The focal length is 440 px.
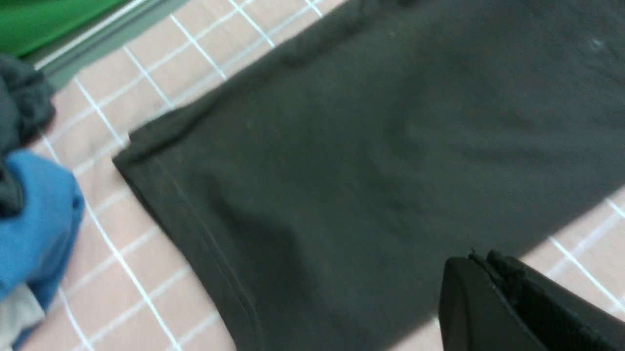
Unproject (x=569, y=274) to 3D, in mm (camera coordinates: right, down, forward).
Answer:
(166, 61, 289)

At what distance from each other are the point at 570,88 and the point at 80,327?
387 millimetres

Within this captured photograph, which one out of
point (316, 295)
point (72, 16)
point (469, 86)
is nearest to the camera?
point (316, 295)

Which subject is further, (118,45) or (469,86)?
(118,45)

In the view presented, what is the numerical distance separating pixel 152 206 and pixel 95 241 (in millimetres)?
49

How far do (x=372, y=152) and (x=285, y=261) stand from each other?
98 millimetres

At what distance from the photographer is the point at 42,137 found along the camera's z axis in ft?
1.154

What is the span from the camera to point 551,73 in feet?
1.085

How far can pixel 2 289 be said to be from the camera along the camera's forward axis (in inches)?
9.98

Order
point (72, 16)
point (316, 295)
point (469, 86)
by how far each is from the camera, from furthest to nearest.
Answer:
1. point (72, 16)
2. point (469, 86)
3. point (316, 295)

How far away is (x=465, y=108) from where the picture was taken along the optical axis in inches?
12.86

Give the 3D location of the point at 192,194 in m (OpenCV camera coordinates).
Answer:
(-0.090, 0.010, 0.325)

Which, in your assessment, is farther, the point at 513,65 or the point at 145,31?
the point at 145,31

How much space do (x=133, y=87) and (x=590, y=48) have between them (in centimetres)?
35.7

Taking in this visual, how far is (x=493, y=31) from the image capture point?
1.128 ft

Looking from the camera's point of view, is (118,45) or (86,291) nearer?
(86,291)

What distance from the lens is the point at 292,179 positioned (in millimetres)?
316

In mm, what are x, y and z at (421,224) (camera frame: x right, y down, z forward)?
(71, 29, 294)

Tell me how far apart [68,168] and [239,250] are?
15.2 centimetres

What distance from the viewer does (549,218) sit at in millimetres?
300

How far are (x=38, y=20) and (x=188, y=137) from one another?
0.517 ft

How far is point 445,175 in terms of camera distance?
0.310 m

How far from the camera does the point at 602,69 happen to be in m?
0.328
